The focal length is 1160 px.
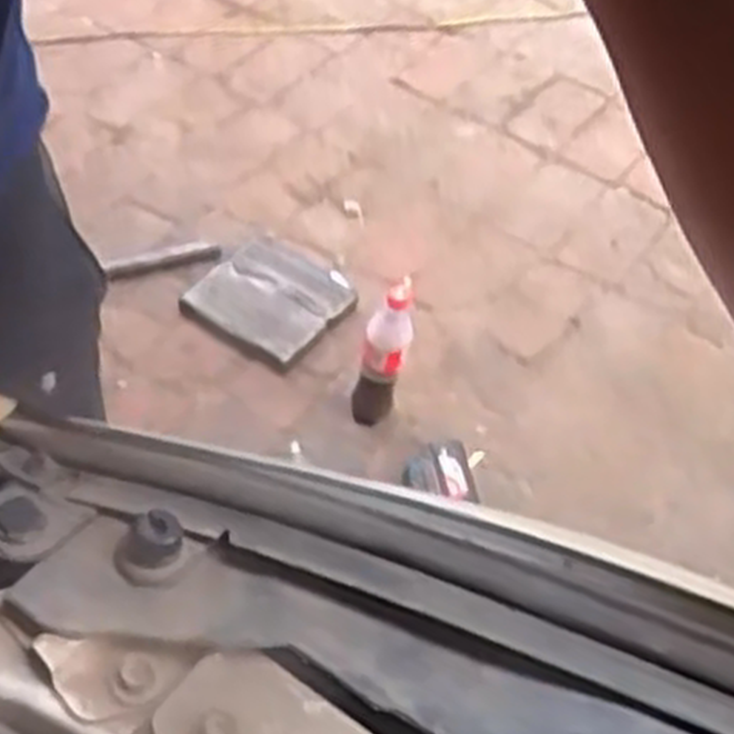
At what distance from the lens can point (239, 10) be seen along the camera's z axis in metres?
2.231

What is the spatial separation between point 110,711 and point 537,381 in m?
1.452

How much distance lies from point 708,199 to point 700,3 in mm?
58

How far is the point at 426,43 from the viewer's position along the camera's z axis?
2200 mm

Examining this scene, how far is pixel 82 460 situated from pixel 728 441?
1403mm

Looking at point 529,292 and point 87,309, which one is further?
point 529,292

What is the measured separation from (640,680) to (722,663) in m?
0.025

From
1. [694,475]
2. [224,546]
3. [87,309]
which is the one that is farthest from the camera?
[694,475]

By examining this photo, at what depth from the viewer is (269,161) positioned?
2.019 metres

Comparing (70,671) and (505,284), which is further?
(505,284)

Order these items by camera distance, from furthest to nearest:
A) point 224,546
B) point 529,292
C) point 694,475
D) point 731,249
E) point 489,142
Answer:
point 489,142
point 529,292
point 694,475
point 224,546
point 731,249

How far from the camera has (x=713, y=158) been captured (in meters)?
0.330

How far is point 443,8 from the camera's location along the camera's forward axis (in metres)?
2.343

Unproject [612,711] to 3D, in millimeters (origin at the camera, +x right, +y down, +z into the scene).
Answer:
(73, 103, 360)

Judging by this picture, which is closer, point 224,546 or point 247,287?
point 224,546

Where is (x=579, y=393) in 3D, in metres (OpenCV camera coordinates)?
(0.309, 0.040, 1.770)

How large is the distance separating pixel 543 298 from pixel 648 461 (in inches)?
12.15

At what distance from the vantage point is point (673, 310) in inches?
70.00

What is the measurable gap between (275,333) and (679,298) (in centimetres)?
60.1

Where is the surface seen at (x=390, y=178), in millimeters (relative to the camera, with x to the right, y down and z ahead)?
(37, -317, 1977)

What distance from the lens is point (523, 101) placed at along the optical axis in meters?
2.138

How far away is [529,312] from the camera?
1.832 metres

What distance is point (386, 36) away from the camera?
7.159 ft
